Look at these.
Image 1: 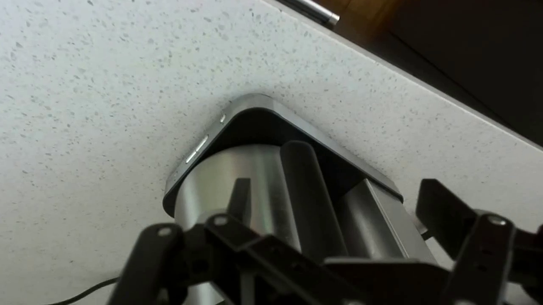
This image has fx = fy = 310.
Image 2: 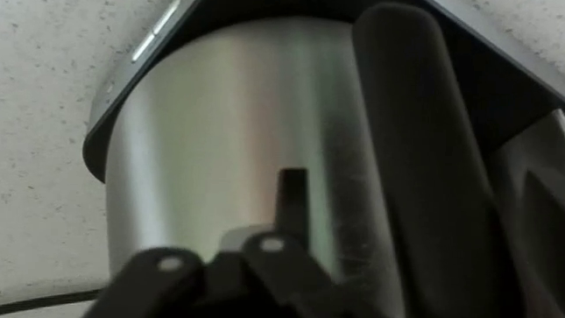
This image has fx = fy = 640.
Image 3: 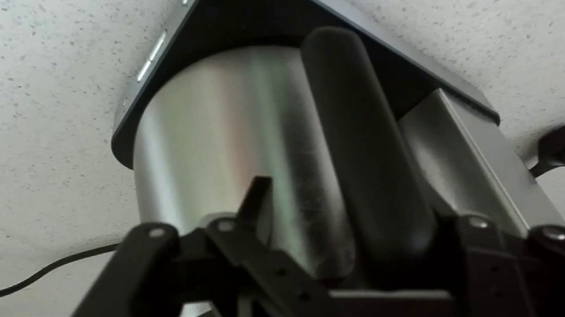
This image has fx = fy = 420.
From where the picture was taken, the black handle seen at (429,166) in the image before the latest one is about 18 cm away.
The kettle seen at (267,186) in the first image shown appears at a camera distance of 26 cm.
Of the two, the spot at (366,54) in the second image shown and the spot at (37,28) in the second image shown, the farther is the spot at (37,28) in the second image shown.
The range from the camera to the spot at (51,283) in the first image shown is 45 cm.
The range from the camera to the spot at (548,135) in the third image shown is 42 cm.
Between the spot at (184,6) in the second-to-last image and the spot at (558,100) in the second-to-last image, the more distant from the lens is the spot at (558,100) in the second-to-last image.
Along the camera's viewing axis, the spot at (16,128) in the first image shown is 29 cm out.
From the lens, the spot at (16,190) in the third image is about 34 cm away.
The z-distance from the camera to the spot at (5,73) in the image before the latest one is 31 cm.
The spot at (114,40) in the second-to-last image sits 30 cm from the camera.
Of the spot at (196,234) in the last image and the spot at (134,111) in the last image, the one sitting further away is the spot at (134,111) in the last image.
